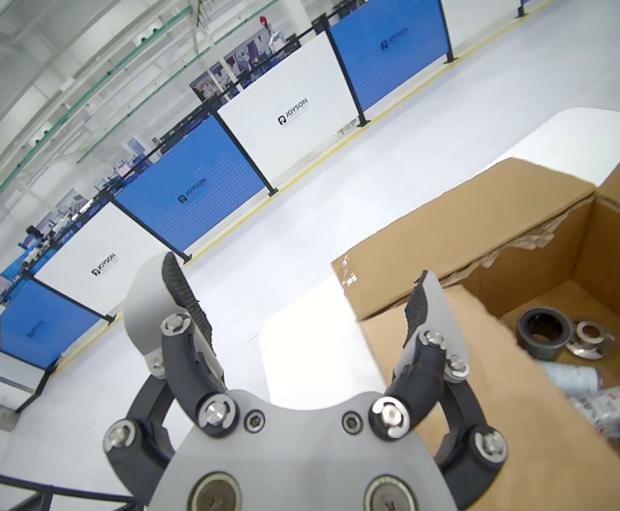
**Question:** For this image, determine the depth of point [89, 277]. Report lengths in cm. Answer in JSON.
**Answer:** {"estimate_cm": 270}

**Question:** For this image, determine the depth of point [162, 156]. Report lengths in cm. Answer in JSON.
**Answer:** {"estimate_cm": 238}

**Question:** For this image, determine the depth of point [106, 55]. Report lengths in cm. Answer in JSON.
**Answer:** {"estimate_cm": 375}

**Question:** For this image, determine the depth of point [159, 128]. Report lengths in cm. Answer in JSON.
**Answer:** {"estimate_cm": 454}

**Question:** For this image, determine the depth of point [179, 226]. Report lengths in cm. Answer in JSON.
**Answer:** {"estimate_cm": 277}

